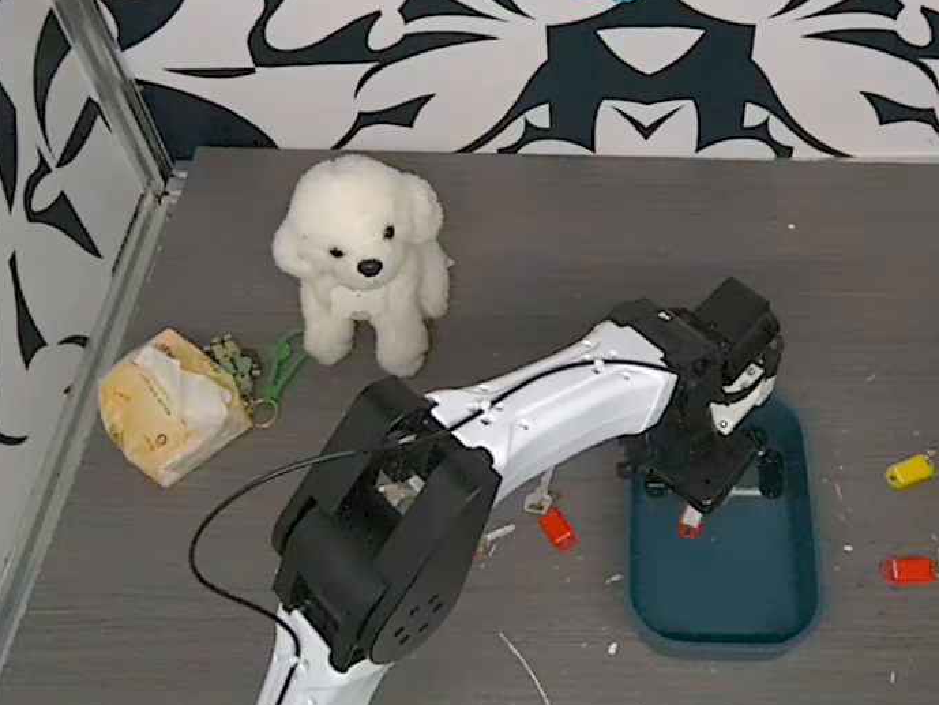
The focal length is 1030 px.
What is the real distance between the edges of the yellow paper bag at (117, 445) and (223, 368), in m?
0.115
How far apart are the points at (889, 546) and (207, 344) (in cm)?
67.9
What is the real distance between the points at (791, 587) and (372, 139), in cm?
70.3
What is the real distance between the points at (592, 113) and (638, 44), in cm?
10.7
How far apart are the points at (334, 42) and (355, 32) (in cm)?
3.2
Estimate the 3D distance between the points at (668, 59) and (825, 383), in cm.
40.1
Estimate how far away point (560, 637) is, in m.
0.877
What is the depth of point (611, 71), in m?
1.159
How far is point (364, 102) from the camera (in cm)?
119.5
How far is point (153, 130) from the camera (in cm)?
121.3
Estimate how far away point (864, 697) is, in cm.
85.5
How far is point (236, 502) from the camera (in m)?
0.480
